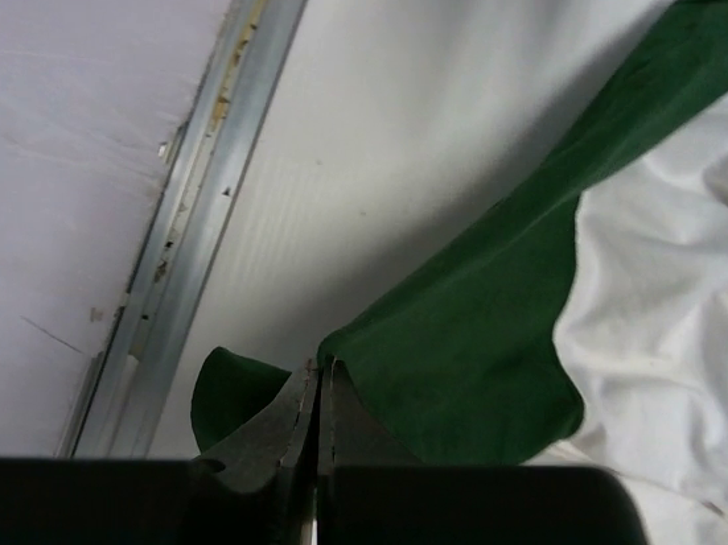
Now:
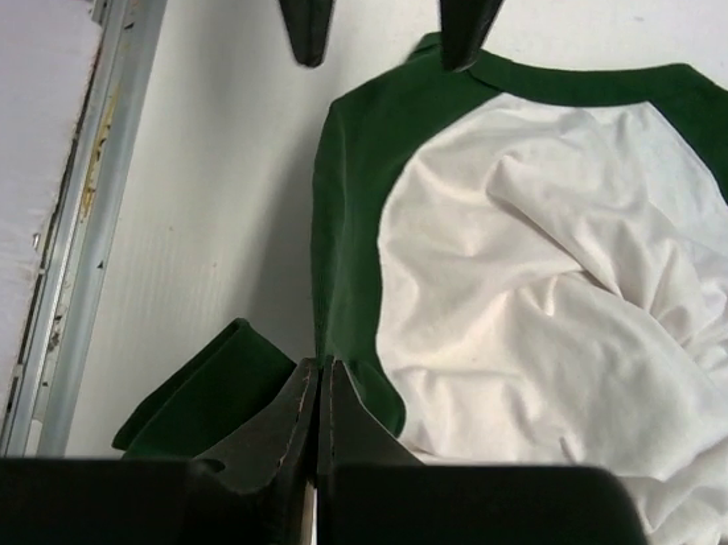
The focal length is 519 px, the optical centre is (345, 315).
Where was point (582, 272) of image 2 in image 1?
out of view
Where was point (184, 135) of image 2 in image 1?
[350, 52]
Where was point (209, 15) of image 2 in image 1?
out of view
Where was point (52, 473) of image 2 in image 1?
on the gripper
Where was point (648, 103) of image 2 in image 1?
out of view
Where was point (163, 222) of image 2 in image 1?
[312, 153]
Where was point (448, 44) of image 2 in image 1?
moved
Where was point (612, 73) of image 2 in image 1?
out of view
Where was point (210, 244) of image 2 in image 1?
[363, 189]
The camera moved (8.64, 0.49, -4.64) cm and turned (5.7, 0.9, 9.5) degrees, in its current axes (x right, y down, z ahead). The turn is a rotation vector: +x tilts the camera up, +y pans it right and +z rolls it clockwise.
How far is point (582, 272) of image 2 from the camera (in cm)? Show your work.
In image 1: out of view, so can't triangulate
Depth ≈ 34.4 cm
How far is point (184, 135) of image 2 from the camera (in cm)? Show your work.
In image 1: (350, 52)
Lens distortion: small
Corrected for the turn = (350, 52) rotated by (-5.7, -0.9, -9.5) degrees = (304, 117)
Disparity in x = 304 - 184 = 120 px
Pixels from centre = 304 - 345 = -41 px
Depth = (focal length · move right - pixels from centre · move ahead) / disparity = (519 · 8.64 - (-41) · (-4.64)) / 120 = (4484.16 - 190.24) / 120 = 4293.92 / 120 = 35.8 cm
